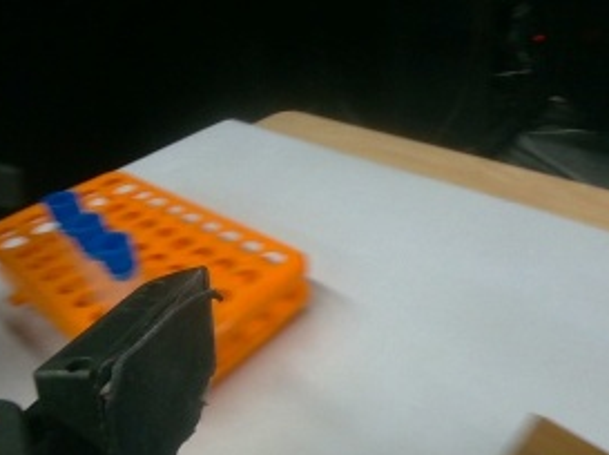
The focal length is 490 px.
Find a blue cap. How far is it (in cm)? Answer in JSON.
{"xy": [112, 250], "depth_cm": 21.4}
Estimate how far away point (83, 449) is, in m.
0.061
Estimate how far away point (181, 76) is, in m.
1.243
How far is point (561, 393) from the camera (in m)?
0.268
